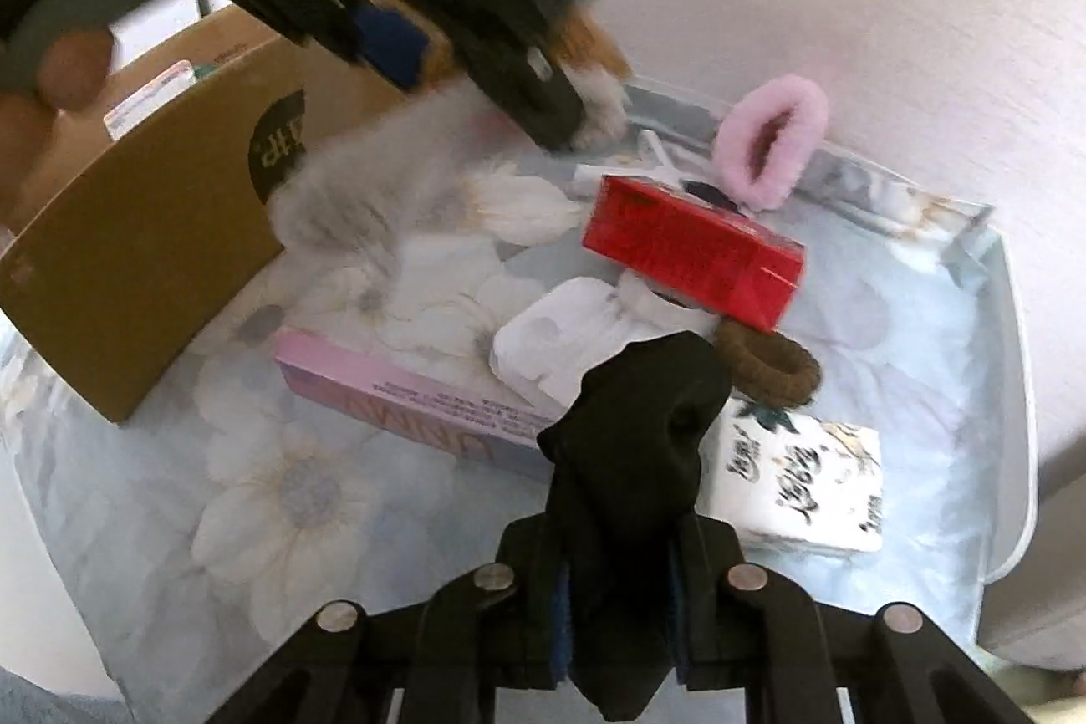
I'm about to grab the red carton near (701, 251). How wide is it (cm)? Something like 3.5 cm.
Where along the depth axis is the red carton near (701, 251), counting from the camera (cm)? Maybe 19.2 cm.
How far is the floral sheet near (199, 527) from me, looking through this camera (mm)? 135 mm from the camera.
